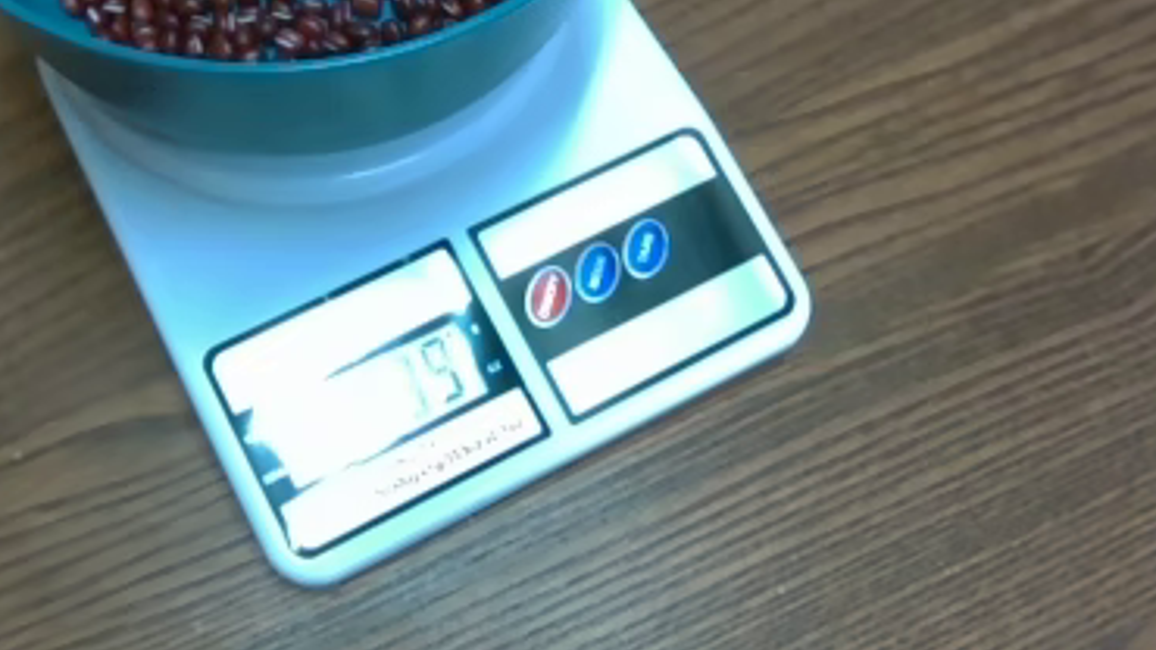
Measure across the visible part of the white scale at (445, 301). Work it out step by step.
Physical size ≈ 15.0 cm
Edges: (165, 336), (682, 78)
Apparent size = √((682 - 165)² + (336 - 78)²) = 578 px
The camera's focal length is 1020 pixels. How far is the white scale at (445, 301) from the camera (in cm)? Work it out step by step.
Distance from the camera = focal length · physical size / apparent size = 1020 · 15.0 / 578 = 26.5 cm
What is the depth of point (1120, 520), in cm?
25.9
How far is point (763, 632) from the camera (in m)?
0.249
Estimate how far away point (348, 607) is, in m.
0.249
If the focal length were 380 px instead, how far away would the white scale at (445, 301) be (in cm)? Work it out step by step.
Distance from the camera = focal length · physical size / apparent size = 380 · 15.0 / 578 = 9.9 cm
